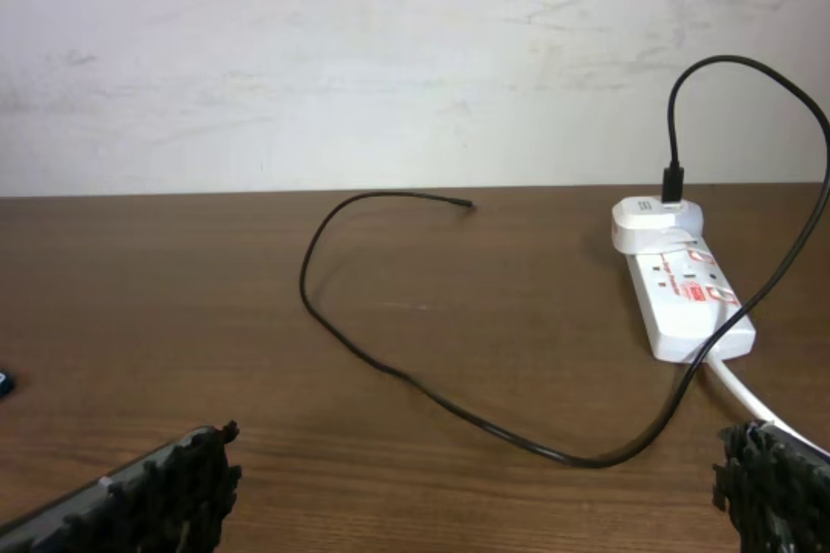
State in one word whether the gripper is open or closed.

Open

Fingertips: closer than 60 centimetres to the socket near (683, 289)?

Yes

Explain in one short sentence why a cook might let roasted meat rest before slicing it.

Resting helps the meat hold on to its juices when it is cut.

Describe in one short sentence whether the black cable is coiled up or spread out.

The black cable is spread out in loose curves.

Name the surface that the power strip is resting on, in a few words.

A brown wooden surface

